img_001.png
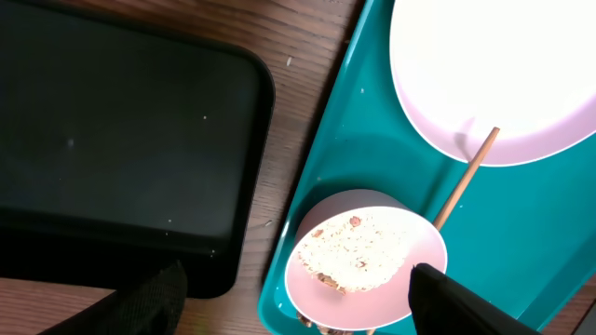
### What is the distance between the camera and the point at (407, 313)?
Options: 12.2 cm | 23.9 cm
23.9 cm

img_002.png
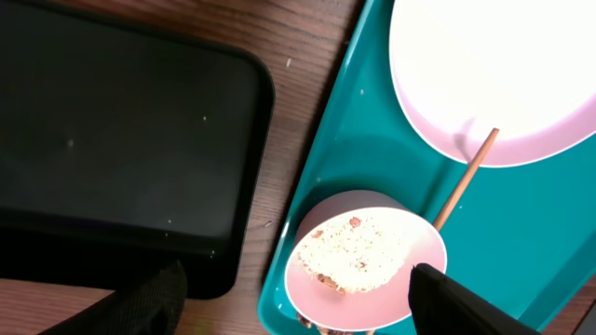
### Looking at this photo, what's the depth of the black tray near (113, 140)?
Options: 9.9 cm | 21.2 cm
21.2 cm

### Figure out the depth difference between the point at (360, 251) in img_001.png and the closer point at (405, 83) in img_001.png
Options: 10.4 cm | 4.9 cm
4.9 cm

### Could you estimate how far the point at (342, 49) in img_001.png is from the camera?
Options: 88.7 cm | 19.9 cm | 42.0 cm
19.9 cm

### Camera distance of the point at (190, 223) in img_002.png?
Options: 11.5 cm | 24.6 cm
24.6 cm

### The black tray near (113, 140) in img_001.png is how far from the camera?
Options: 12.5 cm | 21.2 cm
21.2 cm

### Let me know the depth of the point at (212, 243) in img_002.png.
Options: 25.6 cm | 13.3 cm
25.6 cm

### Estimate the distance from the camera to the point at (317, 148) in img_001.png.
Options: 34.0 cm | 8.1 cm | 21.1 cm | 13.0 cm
21.1 cm

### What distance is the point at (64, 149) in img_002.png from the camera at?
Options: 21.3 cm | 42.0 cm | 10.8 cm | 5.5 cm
21.3 cm

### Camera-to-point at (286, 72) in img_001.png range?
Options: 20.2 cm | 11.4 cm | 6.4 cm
20.2 cm

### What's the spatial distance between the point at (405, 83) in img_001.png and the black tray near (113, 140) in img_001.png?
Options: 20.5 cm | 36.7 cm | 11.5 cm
20.5 cm

